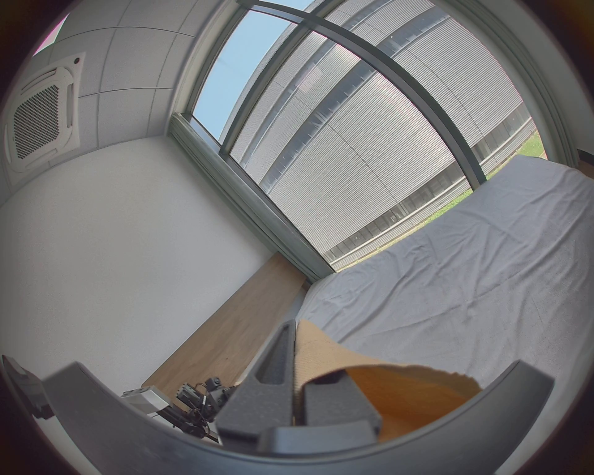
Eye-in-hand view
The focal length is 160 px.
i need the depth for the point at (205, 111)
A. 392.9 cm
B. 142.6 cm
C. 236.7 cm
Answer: B
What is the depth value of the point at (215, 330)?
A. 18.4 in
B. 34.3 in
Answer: B
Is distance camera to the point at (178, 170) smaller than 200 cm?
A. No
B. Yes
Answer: B
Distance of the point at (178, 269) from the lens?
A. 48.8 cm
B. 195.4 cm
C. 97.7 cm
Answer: C
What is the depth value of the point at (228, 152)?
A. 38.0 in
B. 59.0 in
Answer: B
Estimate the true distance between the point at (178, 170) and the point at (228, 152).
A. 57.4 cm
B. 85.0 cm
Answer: A
